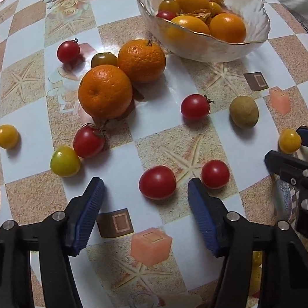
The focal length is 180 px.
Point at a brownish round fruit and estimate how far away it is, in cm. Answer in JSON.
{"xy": [244, 111], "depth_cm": 11.7}
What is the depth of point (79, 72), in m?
0.149
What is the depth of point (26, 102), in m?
0.143
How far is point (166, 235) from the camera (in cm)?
11.4
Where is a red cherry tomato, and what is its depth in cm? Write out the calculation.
Location: (157, 181)
Opposite edges: (138, 183), (176, 183)
Apparent span = 176 - 138 = 38 px
Actual span ~ 2.4 cm
Depth = focal length * actual span / apparent span = 180 * 2.4 / 38 = 11.4 cm
